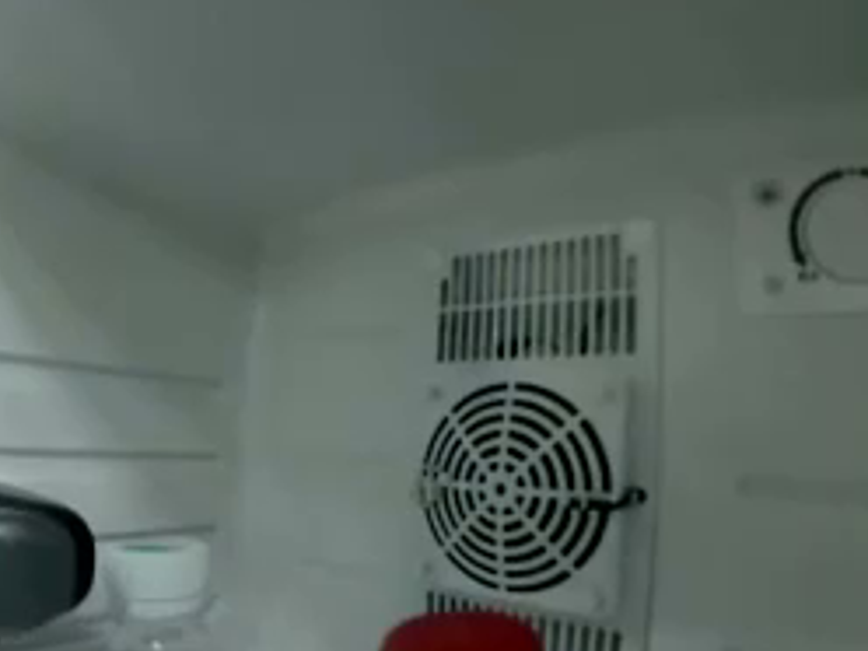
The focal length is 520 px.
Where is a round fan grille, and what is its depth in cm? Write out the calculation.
Pixel: (512, 460)
Edges: (516, 383), (516, 593)
Apparent span = 593 − 383 = 210 px
Actual span ≈ 8.0 cm
Distance from the camera = focal length × actual span / apparent span = 520 × 8.0 / 210 = 19.8 cm
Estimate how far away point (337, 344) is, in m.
0.258
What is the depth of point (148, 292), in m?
0.239
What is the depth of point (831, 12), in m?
0.102
